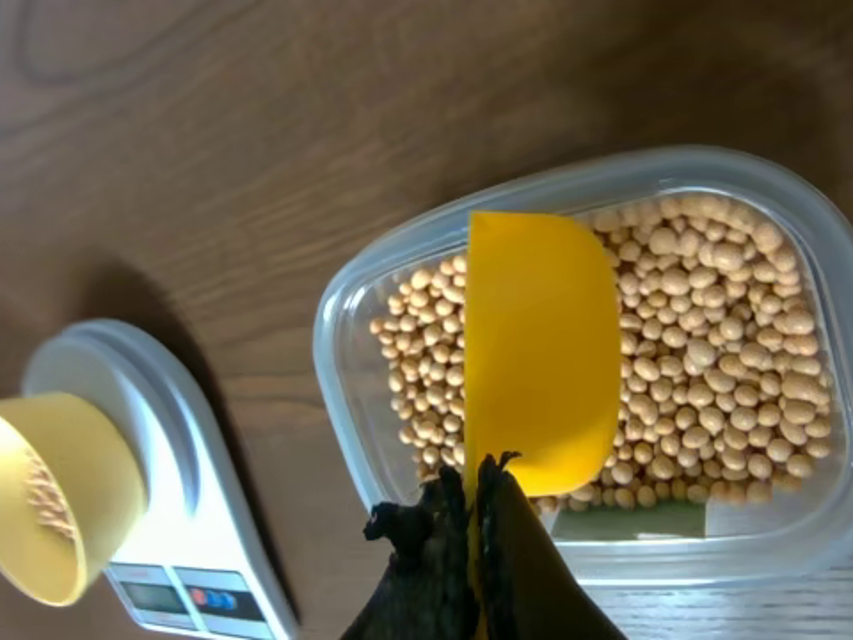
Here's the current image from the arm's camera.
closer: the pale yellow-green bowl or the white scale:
the pale yellow-green bowl
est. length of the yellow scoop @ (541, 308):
0.06 m
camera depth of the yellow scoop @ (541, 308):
0.12 m
